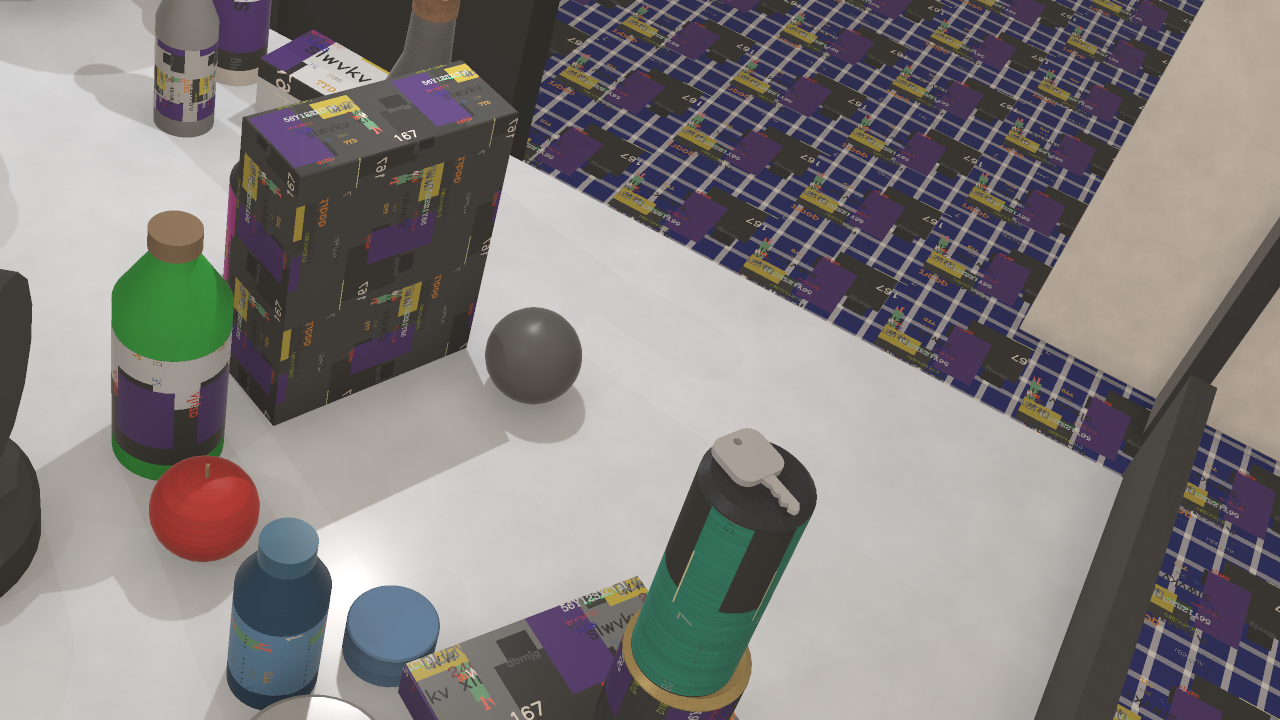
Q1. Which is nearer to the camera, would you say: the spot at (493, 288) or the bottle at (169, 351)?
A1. The bottle at (169, 351).

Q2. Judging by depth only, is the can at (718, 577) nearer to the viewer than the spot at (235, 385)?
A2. Yes.

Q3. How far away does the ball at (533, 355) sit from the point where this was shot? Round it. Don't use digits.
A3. One hundred centimetres.

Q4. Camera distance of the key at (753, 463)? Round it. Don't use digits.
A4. Sixty-four centimetres.

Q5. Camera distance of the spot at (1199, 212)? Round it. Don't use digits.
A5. Two hundred thirty-two centimetres.

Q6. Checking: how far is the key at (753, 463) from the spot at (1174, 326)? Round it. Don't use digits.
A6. One hundred ninety-eight centimetres.

